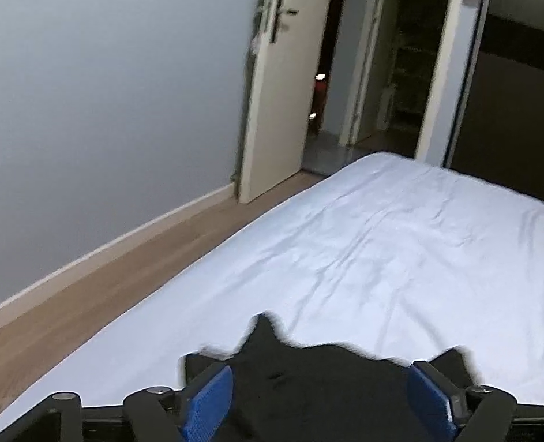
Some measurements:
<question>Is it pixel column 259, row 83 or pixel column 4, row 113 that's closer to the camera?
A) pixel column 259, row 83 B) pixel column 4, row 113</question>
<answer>B</answer>
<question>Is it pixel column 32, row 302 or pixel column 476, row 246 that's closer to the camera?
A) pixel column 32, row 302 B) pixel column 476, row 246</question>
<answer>B</answer>
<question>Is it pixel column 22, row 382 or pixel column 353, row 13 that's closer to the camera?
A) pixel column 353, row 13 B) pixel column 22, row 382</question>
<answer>B</answer>
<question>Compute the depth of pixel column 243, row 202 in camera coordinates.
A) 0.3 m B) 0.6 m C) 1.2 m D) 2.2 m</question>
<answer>D</answer>
